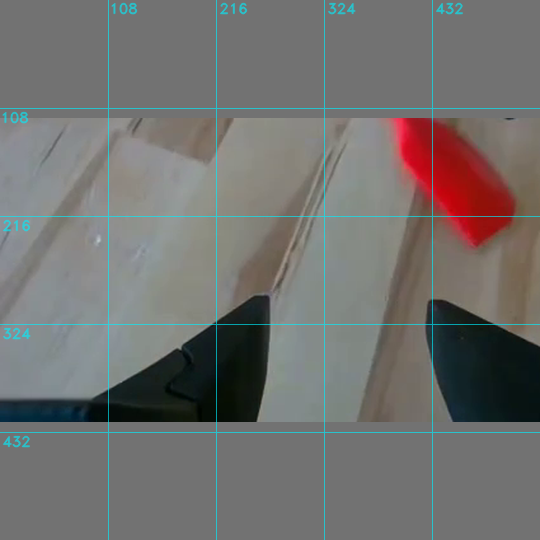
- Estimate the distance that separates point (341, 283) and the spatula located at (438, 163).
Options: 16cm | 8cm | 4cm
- 8cm
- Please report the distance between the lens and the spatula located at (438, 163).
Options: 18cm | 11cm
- 18cm
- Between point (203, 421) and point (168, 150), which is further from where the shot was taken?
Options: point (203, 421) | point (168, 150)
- point (168, 150)
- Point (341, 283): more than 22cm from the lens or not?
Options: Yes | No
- No
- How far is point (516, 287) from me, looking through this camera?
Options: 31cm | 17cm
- 17cm
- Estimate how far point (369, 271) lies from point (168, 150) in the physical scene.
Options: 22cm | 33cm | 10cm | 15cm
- 10cm
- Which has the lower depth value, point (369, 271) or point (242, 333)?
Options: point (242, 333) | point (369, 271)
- point (242, 333)
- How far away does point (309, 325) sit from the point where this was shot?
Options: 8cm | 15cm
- 15cm
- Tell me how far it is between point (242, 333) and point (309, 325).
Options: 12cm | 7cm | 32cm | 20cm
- 7cm
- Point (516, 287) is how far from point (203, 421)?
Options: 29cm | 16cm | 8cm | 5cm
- 16cm
